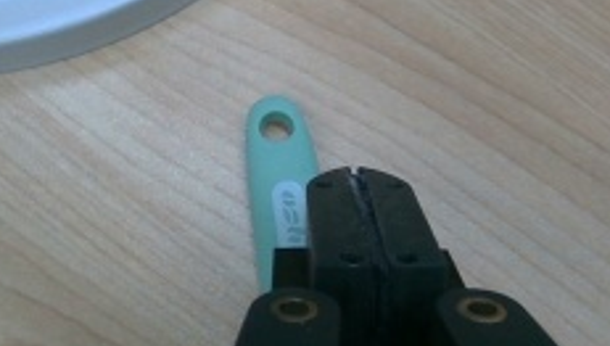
I want to know how far the point at (146, 159) is from the camera. I need it in cm. -> 13.7
I want to know how far the slim mint-green handle at pixel (281, 173) is from the camera. I need it in cm. -> 13.1
I want to know how far the point at (106, 151) is from the camera. I need it in cm. -> 13.7
I want to know how far the point at (466, 328) is from the camera. I need it in cm. -> 6.7
I want to know how far the point at (368, 244) is from the camera. I need it in cm. -> 8.1
